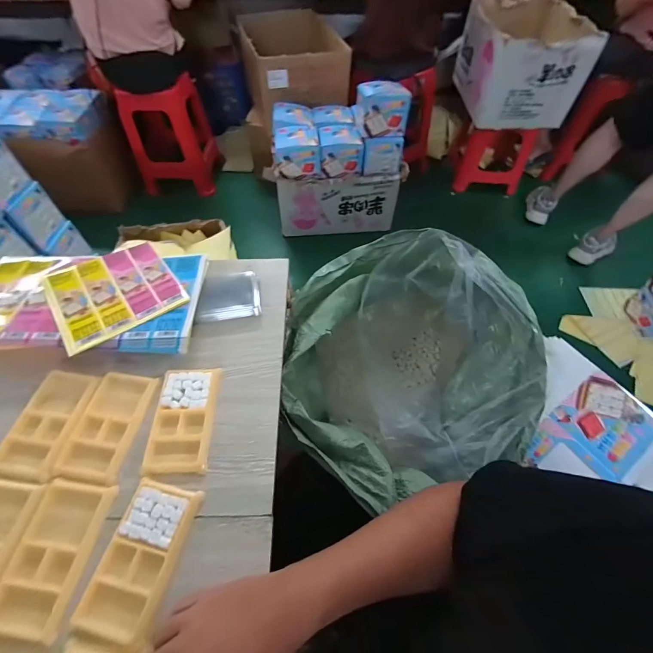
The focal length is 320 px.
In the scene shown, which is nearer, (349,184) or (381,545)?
(381,545)

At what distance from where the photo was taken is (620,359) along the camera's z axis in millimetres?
1204

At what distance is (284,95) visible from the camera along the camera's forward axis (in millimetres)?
1334

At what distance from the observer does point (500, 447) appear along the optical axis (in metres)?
0.535

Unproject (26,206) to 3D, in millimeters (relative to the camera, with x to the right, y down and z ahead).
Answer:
(-778, -311, 831)

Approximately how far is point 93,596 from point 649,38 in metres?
2.541

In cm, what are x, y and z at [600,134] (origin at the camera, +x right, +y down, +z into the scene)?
(118.1, -82.9, 138.1)

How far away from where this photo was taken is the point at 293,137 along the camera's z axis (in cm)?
118.3

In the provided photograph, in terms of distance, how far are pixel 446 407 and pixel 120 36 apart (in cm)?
162.5

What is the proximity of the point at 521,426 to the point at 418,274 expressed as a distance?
31.7 cm

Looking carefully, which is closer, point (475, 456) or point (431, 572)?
point (431, 572)

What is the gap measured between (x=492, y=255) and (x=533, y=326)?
1218mm

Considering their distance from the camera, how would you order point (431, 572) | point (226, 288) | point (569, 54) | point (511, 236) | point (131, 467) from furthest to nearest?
1. point (511, 236)
2. point (569, 54)
3. point (226, 288)
4. point (131, 467)
5. point (431, 572)

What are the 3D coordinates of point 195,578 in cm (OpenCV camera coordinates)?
(-13.7, 26.4, 33.5)

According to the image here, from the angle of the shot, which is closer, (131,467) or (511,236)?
(131,467)

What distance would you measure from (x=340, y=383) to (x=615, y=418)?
528mm

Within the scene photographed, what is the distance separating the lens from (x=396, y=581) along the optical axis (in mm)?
339

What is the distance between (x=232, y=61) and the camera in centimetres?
179.9

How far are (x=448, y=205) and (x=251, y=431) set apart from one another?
5.649 feet

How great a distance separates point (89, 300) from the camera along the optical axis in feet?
1.562

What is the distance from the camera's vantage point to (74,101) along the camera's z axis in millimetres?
1256

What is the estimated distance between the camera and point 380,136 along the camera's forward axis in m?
1.213

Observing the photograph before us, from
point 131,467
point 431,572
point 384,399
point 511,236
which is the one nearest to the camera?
point 431,572
